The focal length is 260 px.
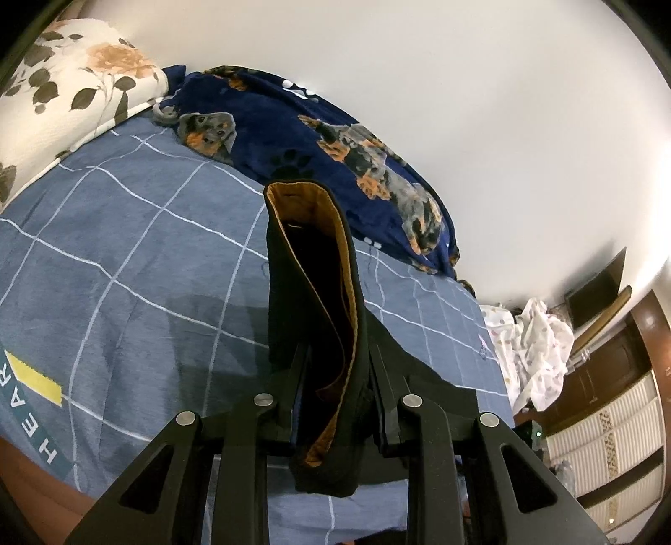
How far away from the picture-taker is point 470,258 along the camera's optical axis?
882mm

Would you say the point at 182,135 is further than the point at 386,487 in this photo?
Yes

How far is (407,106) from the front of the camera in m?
0.486

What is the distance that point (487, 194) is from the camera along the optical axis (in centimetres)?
67.1

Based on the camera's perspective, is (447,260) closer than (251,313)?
No

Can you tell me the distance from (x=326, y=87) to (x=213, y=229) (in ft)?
1.361

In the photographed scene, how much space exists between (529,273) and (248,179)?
123.4 cm

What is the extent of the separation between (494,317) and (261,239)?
3.668 feet

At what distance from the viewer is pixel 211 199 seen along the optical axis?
1.053ft

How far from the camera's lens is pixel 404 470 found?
257mm

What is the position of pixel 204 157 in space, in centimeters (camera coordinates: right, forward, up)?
(-22.2, 35.6, 21.2)

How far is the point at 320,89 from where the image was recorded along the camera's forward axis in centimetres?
45.0

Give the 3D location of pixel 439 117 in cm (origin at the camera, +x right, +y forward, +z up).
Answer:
(25.5, 50.3, 40.9)

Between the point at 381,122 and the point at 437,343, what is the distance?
1.700 feet

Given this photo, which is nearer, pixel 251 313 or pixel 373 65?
pixel 251 313

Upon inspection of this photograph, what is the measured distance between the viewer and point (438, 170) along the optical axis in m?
0.616

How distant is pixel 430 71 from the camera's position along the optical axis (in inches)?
16.26
